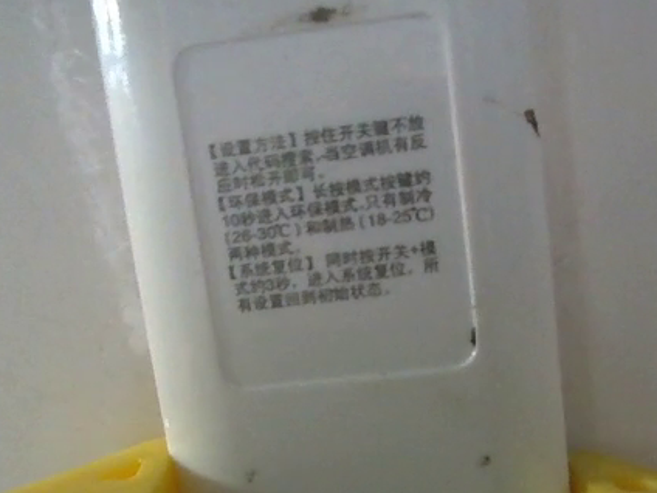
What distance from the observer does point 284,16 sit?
0.069 m

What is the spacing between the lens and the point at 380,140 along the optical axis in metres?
0.070

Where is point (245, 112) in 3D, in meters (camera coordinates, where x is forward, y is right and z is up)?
(0.071, -0.009, 0.015)

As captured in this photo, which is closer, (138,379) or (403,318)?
(403,318)

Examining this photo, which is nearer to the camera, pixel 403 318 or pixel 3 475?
pixel 403 318

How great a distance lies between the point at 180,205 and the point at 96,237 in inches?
1.07

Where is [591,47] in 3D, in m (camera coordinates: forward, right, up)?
(0.083, 0.037, 0.028)

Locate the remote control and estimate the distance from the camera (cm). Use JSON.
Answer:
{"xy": [346, 273], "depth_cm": 7.1}

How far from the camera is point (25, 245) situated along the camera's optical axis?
0.310 feet

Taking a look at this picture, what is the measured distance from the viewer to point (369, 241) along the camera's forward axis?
0.232 ft

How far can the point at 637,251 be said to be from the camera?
85 millimetres

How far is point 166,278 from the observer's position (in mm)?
74

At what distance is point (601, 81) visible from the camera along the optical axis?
0.083 m

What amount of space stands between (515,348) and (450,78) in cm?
3.2

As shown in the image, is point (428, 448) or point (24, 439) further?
point (24, 439)

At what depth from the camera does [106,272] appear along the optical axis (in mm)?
94
